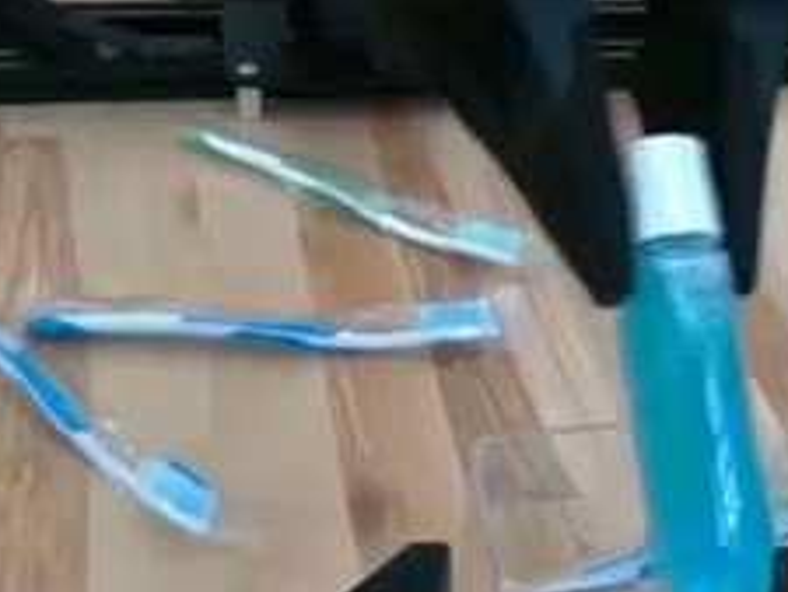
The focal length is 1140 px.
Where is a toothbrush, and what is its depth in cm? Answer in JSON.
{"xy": [166, 481], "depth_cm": 38.4}
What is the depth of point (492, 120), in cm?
22.6
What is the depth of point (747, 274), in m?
0.223
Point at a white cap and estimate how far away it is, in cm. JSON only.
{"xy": [670, 176], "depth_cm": 21.1}
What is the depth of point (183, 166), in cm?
53.8
